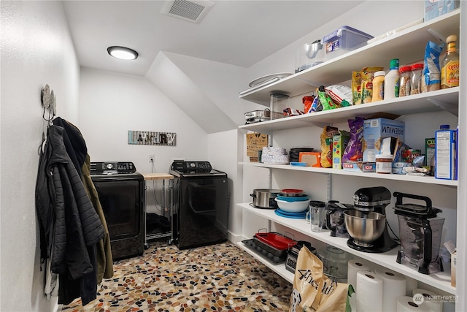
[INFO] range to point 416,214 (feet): 4.0
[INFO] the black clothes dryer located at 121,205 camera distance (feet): 8.7
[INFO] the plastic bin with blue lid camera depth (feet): 4.9
